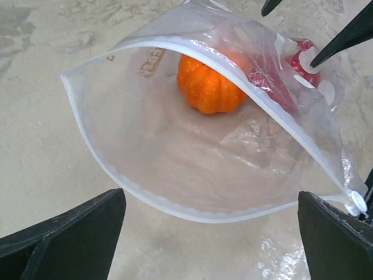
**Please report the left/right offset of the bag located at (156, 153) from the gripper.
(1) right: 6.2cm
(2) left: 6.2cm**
2

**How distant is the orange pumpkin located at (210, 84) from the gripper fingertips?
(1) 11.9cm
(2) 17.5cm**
2

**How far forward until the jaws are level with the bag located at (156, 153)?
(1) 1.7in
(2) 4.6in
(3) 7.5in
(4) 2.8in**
2

